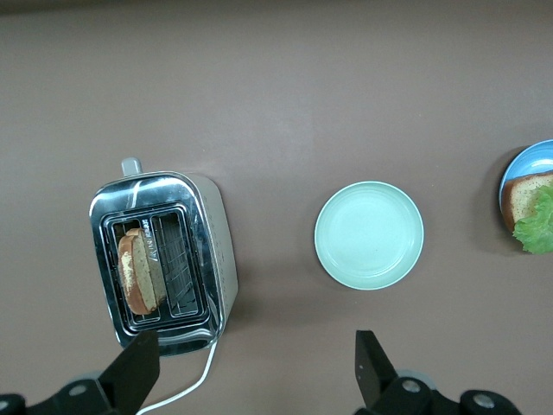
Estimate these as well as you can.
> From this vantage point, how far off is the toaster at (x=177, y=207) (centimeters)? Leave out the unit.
43.4
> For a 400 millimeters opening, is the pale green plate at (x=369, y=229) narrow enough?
yes
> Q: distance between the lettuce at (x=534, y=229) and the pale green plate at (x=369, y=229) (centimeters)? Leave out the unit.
27.4
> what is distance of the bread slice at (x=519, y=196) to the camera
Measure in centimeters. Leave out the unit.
58.1
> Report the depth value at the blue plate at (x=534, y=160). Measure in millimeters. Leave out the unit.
606
